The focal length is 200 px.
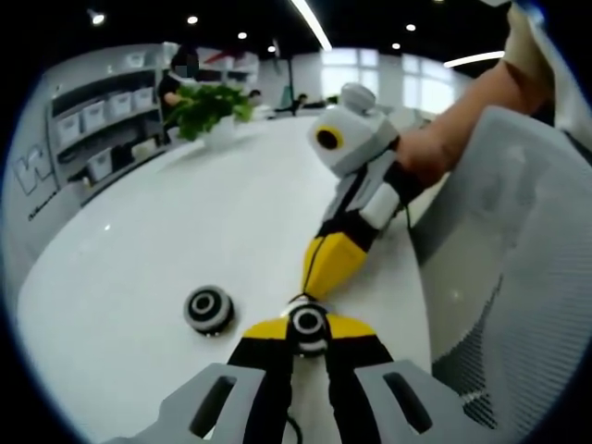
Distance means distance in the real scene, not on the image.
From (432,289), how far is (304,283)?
0.510 feet

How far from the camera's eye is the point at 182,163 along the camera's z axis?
1.994 ft

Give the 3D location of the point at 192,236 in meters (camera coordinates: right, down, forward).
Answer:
(-0.150, 0.013, 0.237)

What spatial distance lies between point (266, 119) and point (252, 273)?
1.88m

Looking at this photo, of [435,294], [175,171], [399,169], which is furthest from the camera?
[175,171]

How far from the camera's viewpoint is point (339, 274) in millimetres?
134

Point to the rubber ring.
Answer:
[310,313]

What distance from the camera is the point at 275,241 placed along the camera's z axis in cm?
22.0

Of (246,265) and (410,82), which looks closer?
(246,265)

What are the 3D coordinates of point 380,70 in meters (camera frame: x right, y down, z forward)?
(1.854, -3.757, 3.343)

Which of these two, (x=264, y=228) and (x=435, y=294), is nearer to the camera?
(x=435, y=294)

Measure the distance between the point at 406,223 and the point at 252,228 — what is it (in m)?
0.20

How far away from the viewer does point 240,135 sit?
3.079 ft

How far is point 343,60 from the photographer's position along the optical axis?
341.5cm

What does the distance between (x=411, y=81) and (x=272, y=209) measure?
533.0 cm

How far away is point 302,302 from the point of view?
0.451 ft

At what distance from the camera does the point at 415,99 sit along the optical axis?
3.50 metres

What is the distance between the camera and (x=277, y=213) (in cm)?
26.8
